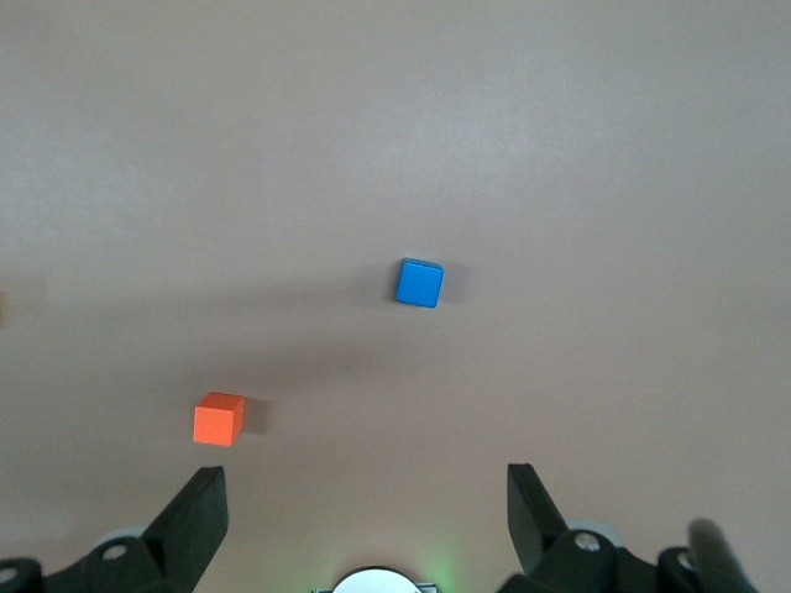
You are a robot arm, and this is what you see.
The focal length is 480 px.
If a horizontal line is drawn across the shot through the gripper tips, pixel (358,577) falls below it.
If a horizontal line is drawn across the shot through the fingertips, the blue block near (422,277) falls above it.
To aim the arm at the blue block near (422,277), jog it 0.043 m to the right and 0.037 m up.
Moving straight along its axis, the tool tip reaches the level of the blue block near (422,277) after 0.421 m.
